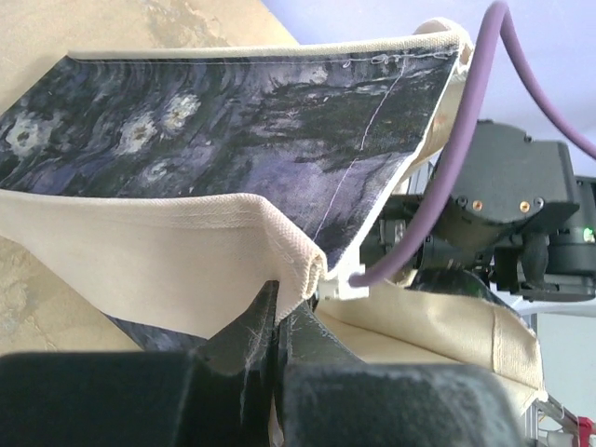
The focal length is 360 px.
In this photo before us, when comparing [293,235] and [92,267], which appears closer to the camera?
[293,235]

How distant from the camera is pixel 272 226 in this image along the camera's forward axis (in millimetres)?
114

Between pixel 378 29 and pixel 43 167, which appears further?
pixel 378 29

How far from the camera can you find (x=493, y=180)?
17.8 cm

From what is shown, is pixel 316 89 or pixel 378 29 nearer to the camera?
pixel 316 89

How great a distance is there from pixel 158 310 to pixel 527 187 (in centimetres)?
19.3

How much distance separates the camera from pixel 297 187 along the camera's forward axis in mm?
166

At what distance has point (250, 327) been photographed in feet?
0.304

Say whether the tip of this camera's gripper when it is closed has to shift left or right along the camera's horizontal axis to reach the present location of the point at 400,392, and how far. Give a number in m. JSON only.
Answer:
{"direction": "right", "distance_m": 0.017}

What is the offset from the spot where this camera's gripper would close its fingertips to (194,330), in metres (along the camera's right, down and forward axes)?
(-0.044, 0.025, 0.026)

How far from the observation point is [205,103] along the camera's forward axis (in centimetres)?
23.3

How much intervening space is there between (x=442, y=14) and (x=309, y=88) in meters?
0.397

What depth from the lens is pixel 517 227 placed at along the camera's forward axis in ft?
0.637

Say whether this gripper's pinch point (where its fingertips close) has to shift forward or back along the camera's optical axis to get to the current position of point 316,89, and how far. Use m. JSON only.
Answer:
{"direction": "forward", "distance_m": 0.059}

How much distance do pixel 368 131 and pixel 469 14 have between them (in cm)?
43.1

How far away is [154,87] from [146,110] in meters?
0.022

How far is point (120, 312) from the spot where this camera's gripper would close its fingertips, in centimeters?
11.5

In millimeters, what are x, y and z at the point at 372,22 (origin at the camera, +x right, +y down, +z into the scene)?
(102, -299, 526)

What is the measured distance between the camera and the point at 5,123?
0.283 metres

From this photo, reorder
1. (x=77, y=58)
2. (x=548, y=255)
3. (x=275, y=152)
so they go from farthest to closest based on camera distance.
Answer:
1. (x=77, y=58)
2. (x=548, y=255)
3. (x=275, y=152)

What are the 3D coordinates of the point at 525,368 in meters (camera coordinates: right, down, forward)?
(0.158, 0.101, 0.254)

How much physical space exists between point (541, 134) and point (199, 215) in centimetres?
64.7

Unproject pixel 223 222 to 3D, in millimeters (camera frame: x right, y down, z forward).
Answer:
(-27, -2, 126)

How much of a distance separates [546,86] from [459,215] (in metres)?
0.487

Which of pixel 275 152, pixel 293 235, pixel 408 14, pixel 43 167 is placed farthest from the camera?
pixel 408 14

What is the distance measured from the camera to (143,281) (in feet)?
0.571

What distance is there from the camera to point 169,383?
0.102ft
